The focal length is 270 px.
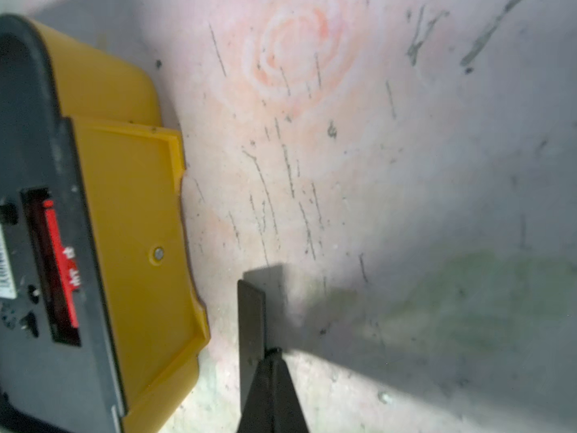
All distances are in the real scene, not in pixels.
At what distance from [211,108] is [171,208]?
1.53 inches

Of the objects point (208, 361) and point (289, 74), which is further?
point (208, 361)

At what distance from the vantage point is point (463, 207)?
0.272 ft

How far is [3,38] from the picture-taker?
6.9 cm

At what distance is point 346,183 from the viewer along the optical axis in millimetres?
91

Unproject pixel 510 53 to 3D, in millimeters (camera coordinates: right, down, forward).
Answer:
(56, -39, 75)

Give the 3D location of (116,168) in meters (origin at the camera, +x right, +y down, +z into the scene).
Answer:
(-0.053, -0.014, 0.079)

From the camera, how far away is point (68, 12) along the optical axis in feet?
0.379

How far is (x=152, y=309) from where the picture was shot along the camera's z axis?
0.091 metres

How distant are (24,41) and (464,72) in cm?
11.8

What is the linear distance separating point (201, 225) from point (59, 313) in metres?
0.059

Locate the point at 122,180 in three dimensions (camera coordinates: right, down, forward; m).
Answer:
(-0.052, -0.011, 0.081)

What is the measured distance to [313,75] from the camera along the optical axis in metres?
0.089

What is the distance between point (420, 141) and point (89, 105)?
97 millimetres

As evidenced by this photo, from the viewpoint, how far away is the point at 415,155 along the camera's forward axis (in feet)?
0.277

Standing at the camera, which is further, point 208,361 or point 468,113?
point 208,361

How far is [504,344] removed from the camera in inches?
3.36

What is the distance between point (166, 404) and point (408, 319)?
0.304ft

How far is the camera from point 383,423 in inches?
3.96

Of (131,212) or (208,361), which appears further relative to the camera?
(208,361)

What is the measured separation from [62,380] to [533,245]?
0.164 meters
